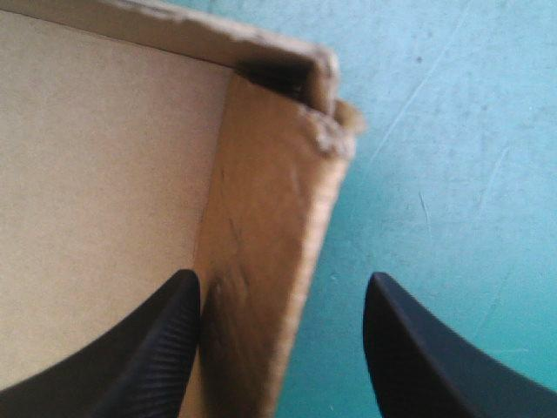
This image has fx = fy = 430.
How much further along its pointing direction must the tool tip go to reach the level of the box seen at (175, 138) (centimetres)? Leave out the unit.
5.4
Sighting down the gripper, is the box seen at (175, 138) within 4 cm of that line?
no
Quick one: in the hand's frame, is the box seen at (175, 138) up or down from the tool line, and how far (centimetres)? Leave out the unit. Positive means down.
-3.4
